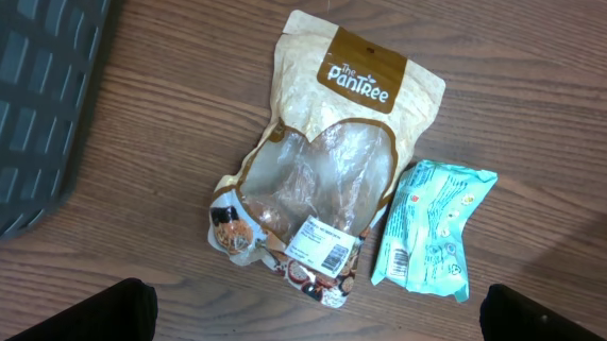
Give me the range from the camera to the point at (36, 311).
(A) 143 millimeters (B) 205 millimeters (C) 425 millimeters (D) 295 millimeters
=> D
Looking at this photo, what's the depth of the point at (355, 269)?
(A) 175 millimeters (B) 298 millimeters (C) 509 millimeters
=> B
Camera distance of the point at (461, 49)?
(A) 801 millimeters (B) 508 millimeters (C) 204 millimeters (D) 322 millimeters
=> D
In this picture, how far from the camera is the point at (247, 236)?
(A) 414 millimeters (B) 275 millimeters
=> B
